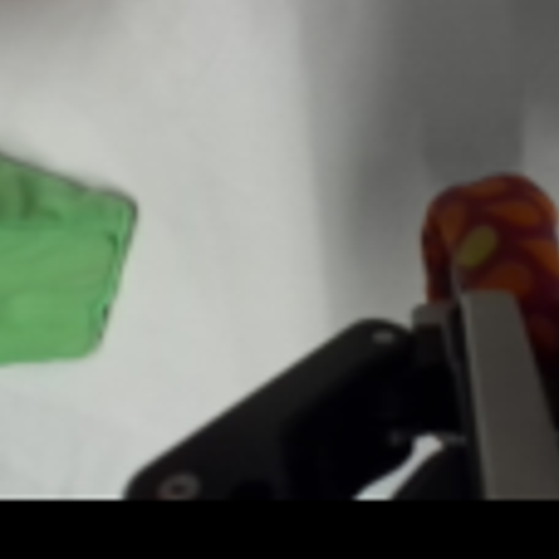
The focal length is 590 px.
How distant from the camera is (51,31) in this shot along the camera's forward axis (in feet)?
0.762

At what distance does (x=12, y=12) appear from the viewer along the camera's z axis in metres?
0.232

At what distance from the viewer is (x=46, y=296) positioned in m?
0.263

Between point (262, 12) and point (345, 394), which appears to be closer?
point (345, 394)

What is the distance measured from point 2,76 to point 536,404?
238 millimetres

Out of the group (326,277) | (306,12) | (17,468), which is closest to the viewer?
(306,12)

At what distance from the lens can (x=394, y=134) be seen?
0.735ft

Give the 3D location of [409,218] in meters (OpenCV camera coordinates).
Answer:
(0.053, -0.025, 0.238)

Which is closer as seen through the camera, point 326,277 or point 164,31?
point 164,31

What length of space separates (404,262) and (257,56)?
103 millimetres

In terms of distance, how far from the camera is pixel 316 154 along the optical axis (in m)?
0.234

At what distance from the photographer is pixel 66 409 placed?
1.028 ft

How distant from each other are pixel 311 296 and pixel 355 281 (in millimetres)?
21

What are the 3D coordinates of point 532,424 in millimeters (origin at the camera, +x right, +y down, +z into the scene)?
(34, 20, 80)

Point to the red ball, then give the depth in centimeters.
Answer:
(492, 237), 12.7 centimeters

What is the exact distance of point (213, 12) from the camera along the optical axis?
8.53 inches

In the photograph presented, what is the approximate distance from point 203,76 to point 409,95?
0.080m

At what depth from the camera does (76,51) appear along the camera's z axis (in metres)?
0.234
